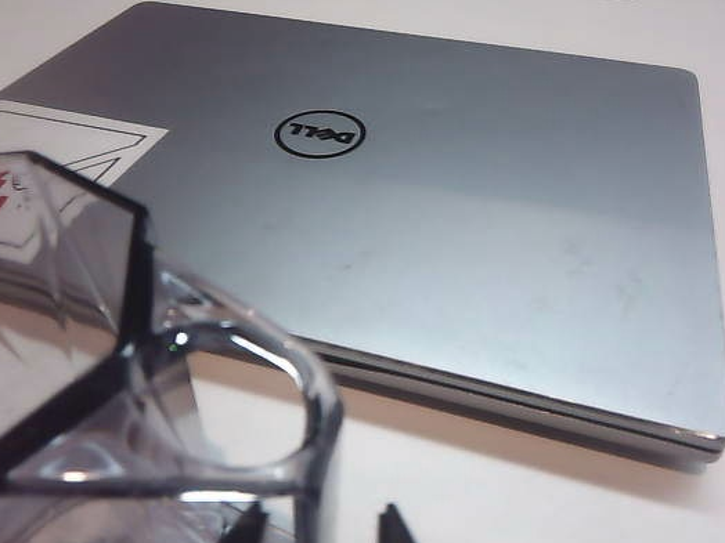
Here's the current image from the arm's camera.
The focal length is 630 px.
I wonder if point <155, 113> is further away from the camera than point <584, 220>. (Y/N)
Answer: Y
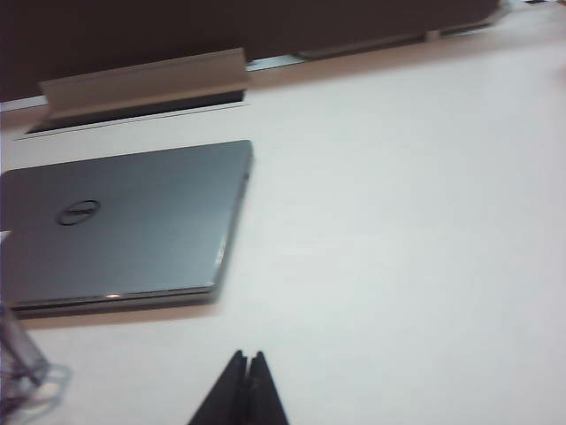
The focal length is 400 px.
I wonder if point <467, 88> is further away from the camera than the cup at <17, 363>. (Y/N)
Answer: Y
